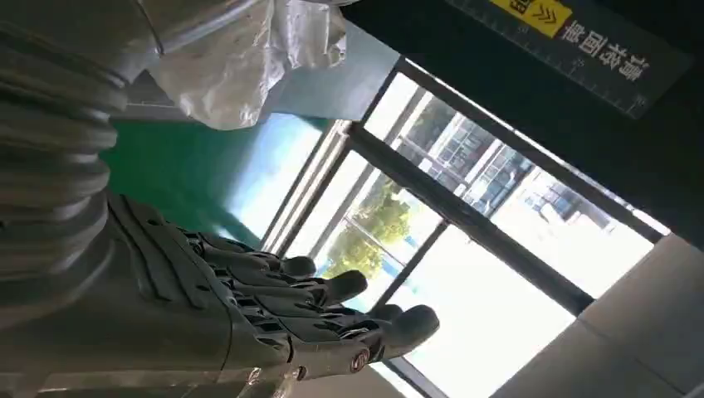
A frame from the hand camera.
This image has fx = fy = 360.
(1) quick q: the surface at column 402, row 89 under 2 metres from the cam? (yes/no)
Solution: no
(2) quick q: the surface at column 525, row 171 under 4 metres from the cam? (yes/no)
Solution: yes
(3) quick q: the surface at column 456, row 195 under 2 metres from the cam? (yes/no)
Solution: no
